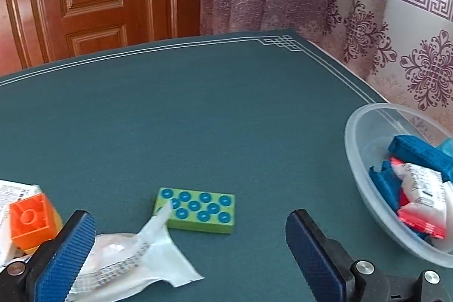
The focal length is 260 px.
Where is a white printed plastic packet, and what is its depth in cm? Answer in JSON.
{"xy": [124, 262], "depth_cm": 13.2}
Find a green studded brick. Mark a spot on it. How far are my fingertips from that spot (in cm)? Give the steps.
Where the fingertips would meet: at (191, 207), depth ≈ 13.1 cm
Green studded brick: at (210, 212), depth ≈ 19.3 cm
Ahead = object depth - fingertip depth = 19.3 - 13.1 = 6.2 cm
Right of the fingertips ≈ 1.4 cm
Down from the fingertips ≈ 2.0 cm
Straight-line distance = √(ahead² + right² + down²) = √(6.2² + 1.4² + 2.0²) = 6.7 cm
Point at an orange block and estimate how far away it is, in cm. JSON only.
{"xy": [34, 220], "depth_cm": 15.4}
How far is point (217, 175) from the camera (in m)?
0.239
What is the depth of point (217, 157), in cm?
25.6
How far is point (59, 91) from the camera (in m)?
0.348
